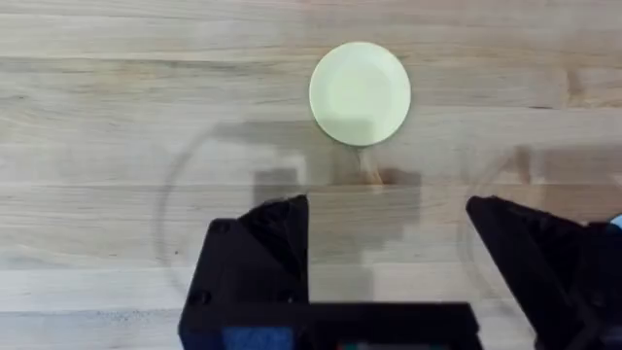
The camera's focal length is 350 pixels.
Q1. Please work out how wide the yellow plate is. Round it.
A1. 0.12m.

